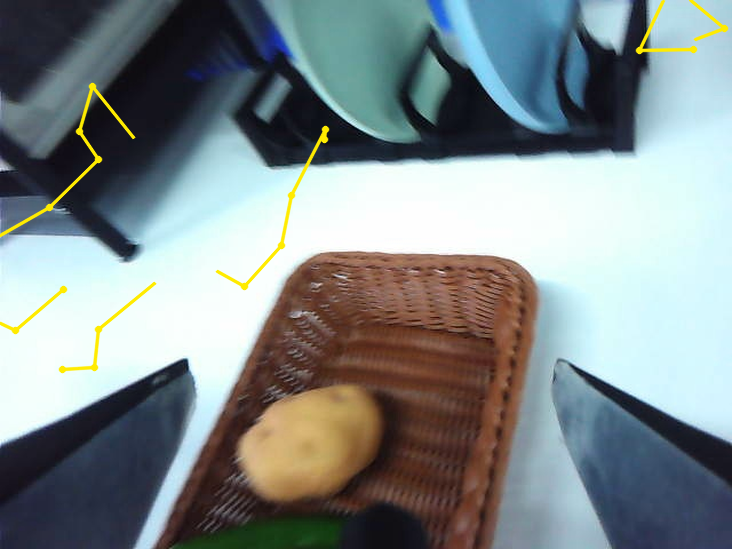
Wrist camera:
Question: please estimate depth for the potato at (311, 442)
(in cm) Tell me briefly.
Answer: The potato at (311, 442) sits about 8.8 centimetres away.

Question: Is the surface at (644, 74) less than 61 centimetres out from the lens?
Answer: Yes

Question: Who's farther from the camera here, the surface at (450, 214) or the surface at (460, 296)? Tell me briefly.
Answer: The surface at (450, 214), by depth.

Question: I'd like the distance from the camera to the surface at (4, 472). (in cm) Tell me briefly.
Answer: Depth: 6.2 centimetres.

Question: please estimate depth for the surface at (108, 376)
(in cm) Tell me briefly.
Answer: It's roughly 51.8 centimetres from the lens.

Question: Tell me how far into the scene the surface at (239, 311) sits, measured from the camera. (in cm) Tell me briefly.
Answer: It's 49.9 centimetres away.

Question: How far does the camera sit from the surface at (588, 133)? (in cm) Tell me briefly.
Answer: Somewhere near 44.1 centimetres.

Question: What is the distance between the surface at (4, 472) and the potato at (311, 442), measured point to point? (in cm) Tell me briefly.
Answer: About 4.3 centimetres.

